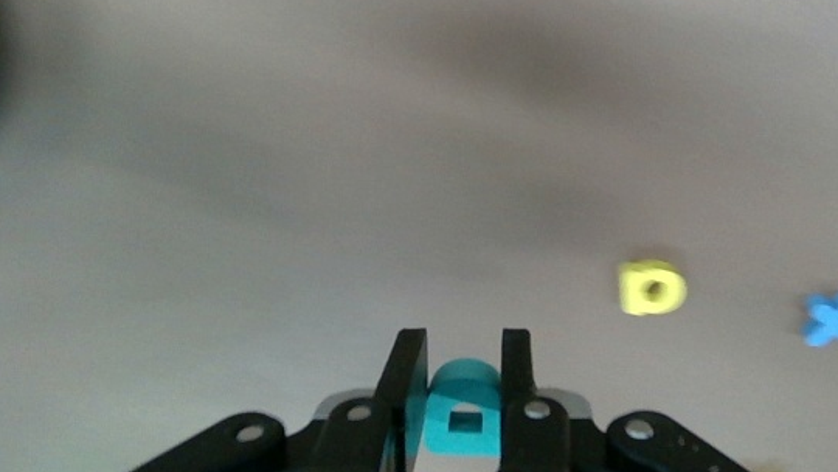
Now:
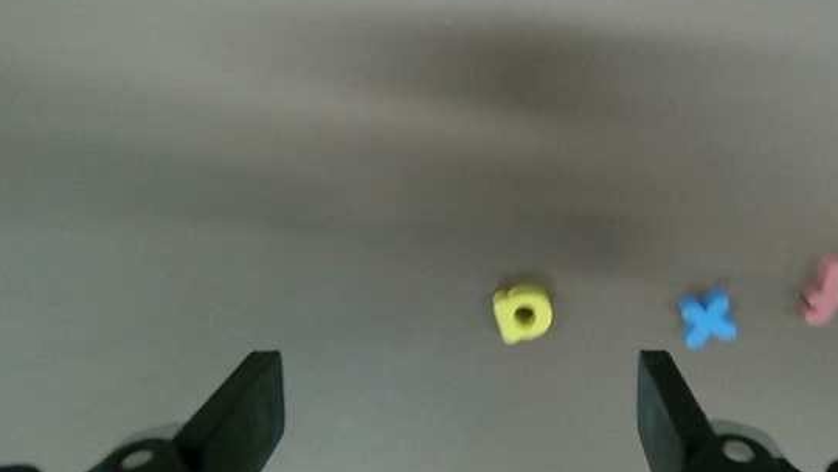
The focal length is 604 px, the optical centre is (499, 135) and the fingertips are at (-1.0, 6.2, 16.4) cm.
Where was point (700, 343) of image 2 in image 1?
[822, 343]
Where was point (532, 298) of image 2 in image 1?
[665, 274]
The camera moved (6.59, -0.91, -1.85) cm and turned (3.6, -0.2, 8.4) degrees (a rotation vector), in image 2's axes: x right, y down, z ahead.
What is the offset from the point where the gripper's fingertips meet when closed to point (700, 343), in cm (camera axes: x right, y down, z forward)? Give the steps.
In image 1: (822, 343)
Lens distortion: small
With the camera's turn undone = (822, 343) rotated by (-3.6, 0.2, -8.4) degrees = (862, 335)
Shift in x = 862 - 700 = 162 px
Pixels from centre = 862 - 499 = 363 px
Depth = (focal length * move right - pixels from centre * move ahead) / shift = (604 * 6.59 - 363 * (-1.85)) / 162 = (3980.36 - (-671.55)) / 162 = 4651.91 / 162 = 28.7 cm
Right of the camera = (x - centre x) * depth / focal length = (700 - 499) * 28.7 / 604 = 9.6 cm
Down from the camera = (y - centre y) * depth / focal length = (343 - 135) * 28.7 / 604 = 9.9 cm
Offset = (right, down, depth) - fingertips = (9.6, 9.9, 28.7) - (-1.0, 6.2, 16.4) = (10.6, 3.7, 12.3) cm
Between the fingers? no
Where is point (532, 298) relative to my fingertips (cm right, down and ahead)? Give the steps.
In image 1: (665, 274)
Lens distortion: small
With the camera's turn undone = (665, 274) rotated by (-3.6, 0.2, -8.4) degrees = (691, 288)
Shift in x = 691 - 532 = 159 px
Pixels from centre = 691 - 499 = 192 px
Depth = (focal length * move right - pixels from centre * move ahead) / shift = (604 * 6.59 - 192 * (-1.85)) / 159 = (3980.36 - (-355.2)) / 159 = 4335.56 / 159 = 27.3 cm
Right of the camera = (x - centre x) * depth / focal length = (532 - 499) * 27.3 / 604 = 1.5 cm
Down from the camera = (y - centre y) * depth / focal length = (298 - 135) * 27.3 / 604 = 7.4 cm
Offset = (right, down, depth) - fingertips = (1.5, 7.4, 27.3) - (-1.0, 6.2, 16.4) = (2.5, 1.2, 10.9) cm
Between the fingers? no
